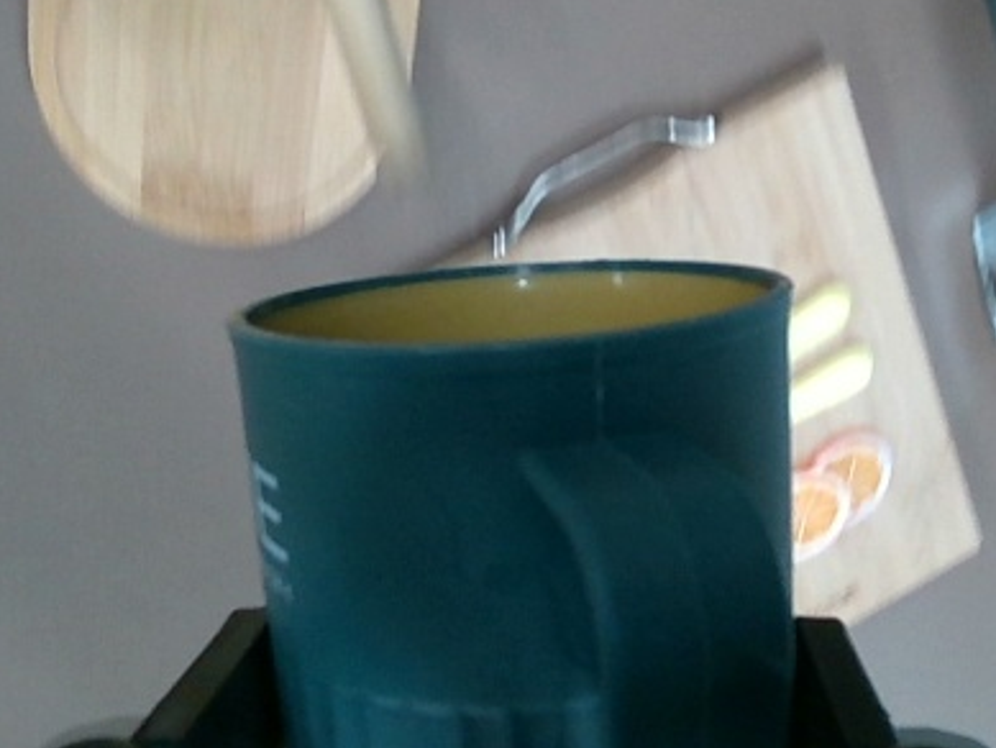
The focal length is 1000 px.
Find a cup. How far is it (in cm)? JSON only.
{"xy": [515, 528], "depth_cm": 10.4}
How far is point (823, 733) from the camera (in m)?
0.13
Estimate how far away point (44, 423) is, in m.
0.42
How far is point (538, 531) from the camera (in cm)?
10.5
